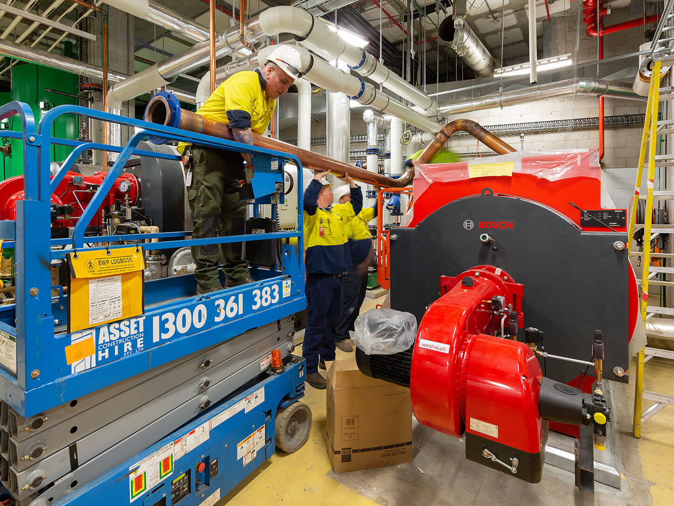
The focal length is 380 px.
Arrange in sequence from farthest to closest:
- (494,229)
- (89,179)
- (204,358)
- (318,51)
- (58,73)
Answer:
1. (58,73)
2. (318,51)
3. (89,179)
4. (494,229)
5. (204,358)

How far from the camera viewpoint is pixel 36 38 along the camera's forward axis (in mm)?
6110

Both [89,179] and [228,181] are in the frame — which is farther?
[89,179]

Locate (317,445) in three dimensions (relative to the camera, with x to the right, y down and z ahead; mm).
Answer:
(-138, 1253, 2493)

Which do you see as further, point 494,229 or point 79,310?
point 494,229

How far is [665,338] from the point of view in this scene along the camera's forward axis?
3.95m

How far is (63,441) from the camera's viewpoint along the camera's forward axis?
1.25 meters

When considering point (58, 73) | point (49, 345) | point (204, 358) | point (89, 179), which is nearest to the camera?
point (49, 345)

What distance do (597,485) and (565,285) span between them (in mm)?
1160

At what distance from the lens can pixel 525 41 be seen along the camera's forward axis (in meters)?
8.27

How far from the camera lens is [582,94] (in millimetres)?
6428

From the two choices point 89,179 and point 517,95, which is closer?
point 89,179

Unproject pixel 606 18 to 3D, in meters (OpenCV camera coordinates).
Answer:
(4.97, -4.34, 7.49)

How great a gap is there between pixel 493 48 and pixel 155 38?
7.02 m

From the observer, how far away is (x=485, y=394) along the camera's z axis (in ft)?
4.15

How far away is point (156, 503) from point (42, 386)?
77cm

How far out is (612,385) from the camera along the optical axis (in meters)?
3.52

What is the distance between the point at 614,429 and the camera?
2794 millimetres

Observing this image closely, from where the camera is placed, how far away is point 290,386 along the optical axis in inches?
92.7

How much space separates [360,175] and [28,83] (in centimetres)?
615

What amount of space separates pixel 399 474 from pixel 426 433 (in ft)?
1.63

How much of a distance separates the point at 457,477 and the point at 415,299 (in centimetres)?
102

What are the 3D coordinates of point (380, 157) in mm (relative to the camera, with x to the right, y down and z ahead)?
(839, -1909, 7745)
